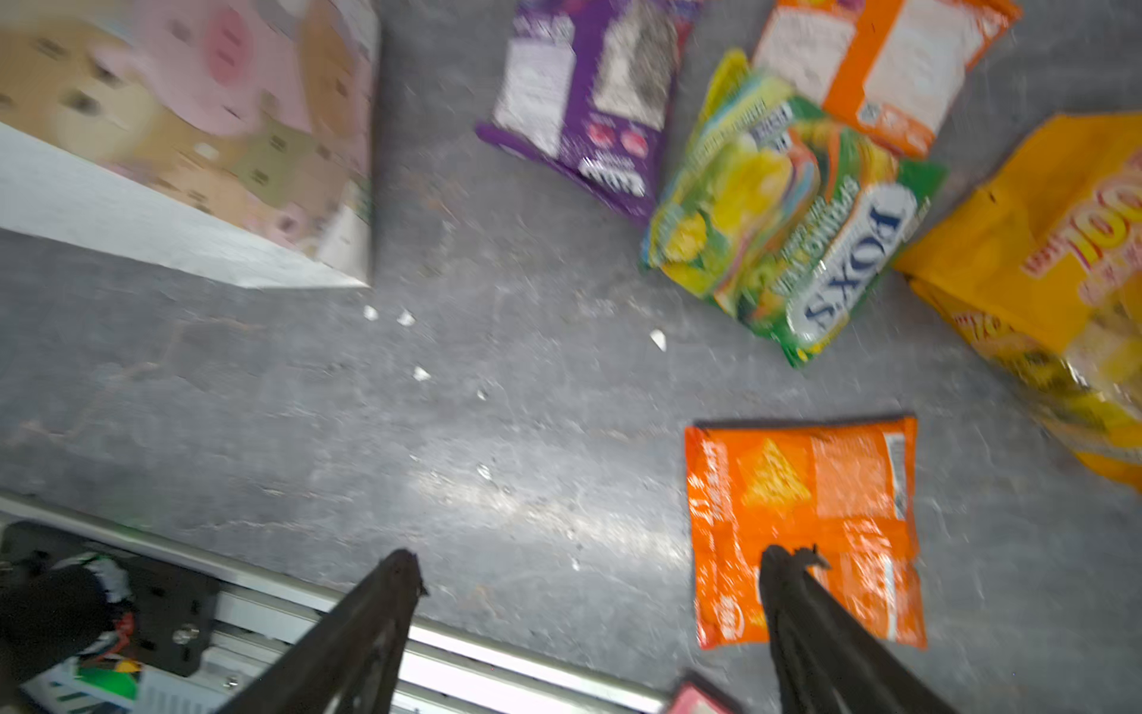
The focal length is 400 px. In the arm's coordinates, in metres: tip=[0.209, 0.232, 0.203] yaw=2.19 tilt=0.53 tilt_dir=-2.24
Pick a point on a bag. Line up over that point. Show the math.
Bag: pixel (791, 209)
Where the gripper would land: (625, 430)
Error right in the picture ≈ 0.099 m
Error up in the picture ≈ 0.128 m
Picture right, in the arm's axes = (cos(yaw), sin(yaw)) = (cos(2.19), sin(2.19)) = (-0.580, 0.814)
Picture up, in the arm's axes = (-sin(yaw), cos(yaw)) = (-0.814, -0.580)
Move = error right × picture right + error up × picture up = 0.099 × (-0.580, 0.814) + 0.128 × (-0.814, -0.580) = (-0.162, 0.006) m
Goal = tip + move = (0.209, 0.232) + (-0.162, 0.006) = (0.047, 0.238) m
Distance to move = √((-0.162)² + 0.006²) = 0.162 m
Lined up already (within 0.02 m)? 0.162 ≥ 0.02, so no
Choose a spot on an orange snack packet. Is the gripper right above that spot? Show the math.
Orange snack packet: pixel (803, 487)
Where the gripper would land: (625, 430)
Error right in the picture ≈ 0.112 m
Error up in the picture ≈ -0.028 m
Picture right, in the arm's axes = (cos(yaw), sin(yaw)) = (cos(2.19), sin(2.19)) = (-0.580, 0.814)
Picture up, in the arm's axes = (-sin(yaw), cos(yaw)) = (-0.814, -0.580)
Move = error right × picture right + error up × picture up = 0.112 × (-0.580, 0.814) + (-0.028) × (-0.814, -0.580) = (-0.042, 0.107) m
Goal = tip + move = (0.209, 0.232) + (-0.042, 0.107) = (0.167, 0.339) m
Distance to move = √((-0.042)² + 0.107²) = 0.115 m
Lined up (within 0.02 m)? 0.115 ≥ 0.02, so no
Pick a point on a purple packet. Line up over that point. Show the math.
Purple packet: pixel (580, 112)
Where the gripper would land: (625, 430)
Error right in the picture ≈ -0.026 m
Error up in the picture ≈ 0.196 m
Picture right, in the arm's axes = (cos(yaw), sin(yaw)) = (cos(2.19), sin(2.19)) = (-0.580, 0.814)
Picture up, in the arm's axes = (-sin(yaw), cos(yaw)) = (-0.814, -0.580)
Move = error right × picture right + error up × picture up = -0.026 × (-0.580, 0.814) + 0.196 × (-0.814, -0.580) = (-0.144, -0.135) m
Goal = tip + move = (0.209, 0.232) + (-0.144, -0.135) = (0.065, 0.097) m
Distance to move = √((-0.144)² + (-0.135)²) = 0.197 m
Lined up already (within 0.02 m)? 0.197 ≥ 0.02, so no
